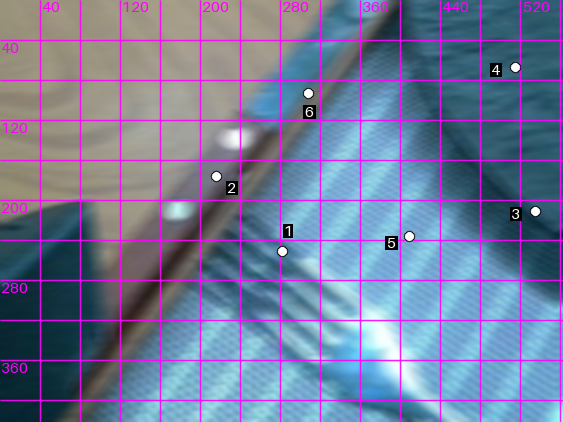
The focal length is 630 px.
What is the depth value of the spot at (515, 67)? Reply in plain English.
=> Its depth is about 17.6 centimeters.
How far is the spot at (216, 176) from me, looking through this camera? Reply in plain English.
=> It's 18.6 centimeters away.
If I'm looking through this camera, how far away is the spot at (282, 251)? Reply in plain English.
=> Depth: 18.6 centimeters.
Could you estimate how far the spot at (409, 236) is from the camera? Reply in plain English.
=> It's roughly 18.1 centimeters from the lens.
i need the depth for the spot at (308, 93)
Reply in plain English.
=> Somewhere near 19.8 centimeters.
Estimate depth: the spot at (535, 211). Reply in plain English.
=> It's 15.2 centimeters away.
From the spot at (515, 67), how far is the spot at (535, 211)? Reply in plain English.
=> That's roughly 4.9 centimeters.
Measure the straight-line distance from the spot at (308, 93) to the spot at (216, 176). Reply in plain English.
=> It's about 4.0 centimeters.
